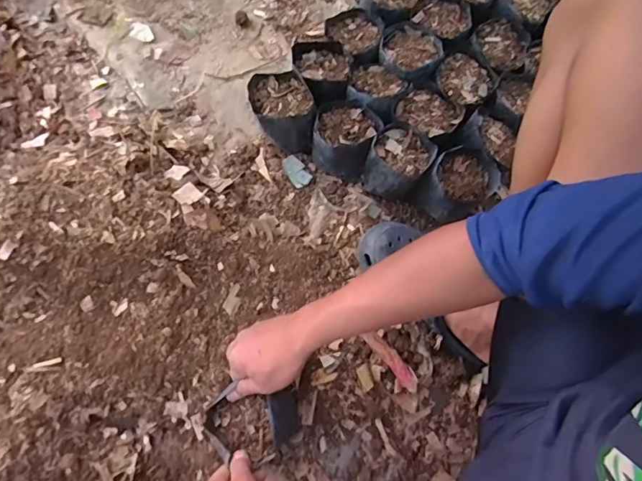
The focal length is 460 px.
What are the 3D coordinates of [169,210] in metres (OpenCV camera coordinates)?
(-0.221, -0.045, 0.691)

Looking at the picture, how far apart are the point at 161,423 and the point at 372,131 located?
0.507 m

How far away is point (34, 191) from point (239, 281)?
31.3 centimetres

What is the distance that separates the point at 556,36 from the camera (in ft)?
1.356

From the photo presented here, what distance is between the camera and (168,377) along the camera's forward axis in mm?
642

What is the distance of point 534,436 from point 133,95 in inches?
30.12

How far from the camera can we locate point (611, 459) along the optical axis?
11.85 inches

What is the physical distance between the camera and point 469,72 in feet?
2.387

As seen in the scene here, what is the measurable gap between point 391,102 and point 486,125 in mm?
155

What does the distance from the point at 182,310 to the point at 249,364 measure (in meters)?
0.190

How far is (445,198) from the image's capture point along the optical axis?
657mm

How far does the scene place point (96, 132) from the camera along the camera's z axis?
2.419ft

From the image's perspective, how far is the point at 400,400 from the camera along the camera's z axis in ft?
2.182

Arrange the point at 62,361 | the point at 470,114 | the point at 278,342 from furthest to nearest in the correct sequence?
the point at 470,114 → the point at 62,361 → the point at 278,342

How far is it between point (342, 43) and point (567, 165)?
0.477 metres

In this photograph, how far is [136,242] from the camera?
26.33 inches

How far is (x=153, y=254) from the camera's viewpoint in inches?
26.60

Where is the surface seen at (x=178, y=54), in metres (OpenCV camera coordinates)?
(-0.254, -0.335, 0.830)

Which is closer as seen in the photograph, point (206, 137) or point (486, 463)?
point (486, 463)

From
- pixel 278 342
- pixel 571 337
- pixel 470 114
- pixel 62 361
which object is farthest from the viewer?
pixel 470 114

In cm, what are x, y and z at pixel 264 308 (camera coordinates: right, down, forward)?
(-8.2, 10.0, 70.5)

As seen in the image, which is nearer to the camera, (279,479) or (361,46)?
(279,479)
